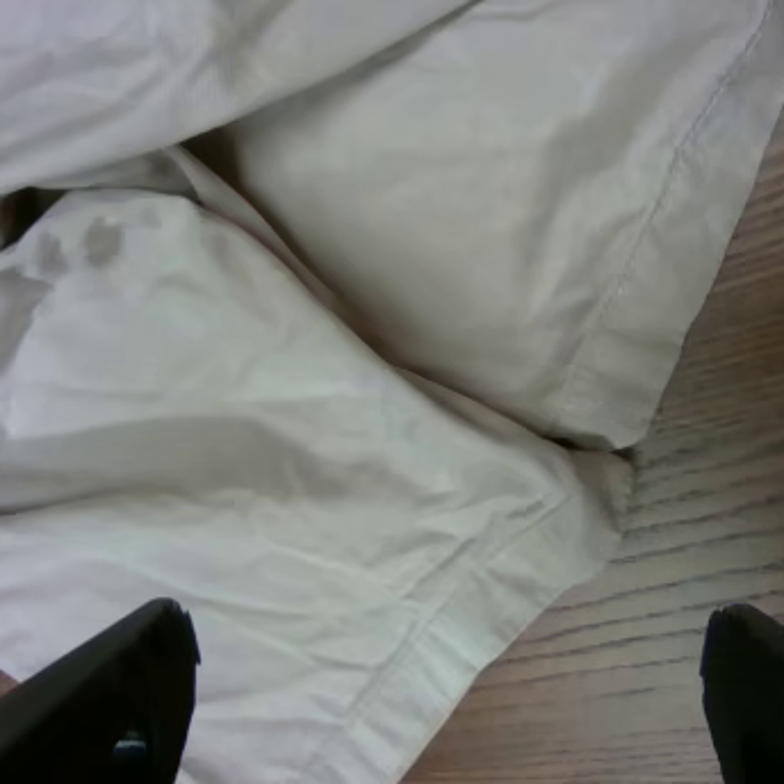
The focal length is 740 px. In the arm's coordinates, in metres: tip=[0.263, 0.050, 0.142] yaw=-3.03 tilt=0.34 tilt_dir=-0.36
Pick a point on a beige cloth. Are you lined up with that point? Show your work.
Beige cloth: at (101, 395)
Where the gripper would land: (597, 355)
Gap right in the picture ≈ -0.181 m
Gap up in the picture ≈ -0.026 m
Picture right, in the arm's axes = (cos(yaw), sin(yaw)) = (cos(-3.03), sin(-3.03)) = (-0.994, -0.111)
Picture up, in the arm's axes = (-sin(yaw), cos(yaw)) = (0.111, -0.994)
Move = gap right · picture right + gap up · picture up = -0.181 · (-0.994, -0.111) + (-0.026) · (0.111, -0.994) = (0.177, 0.046) m
Goal = tip + move = (0.263, 0.050) + (0.177, 0.046) = (0.440, 0.096) m
Length of the move = √(0.177² + 0.046²) = 0.183 m
Lined up (within 0.02 m)? 0.183 ≥ 0.02, so no
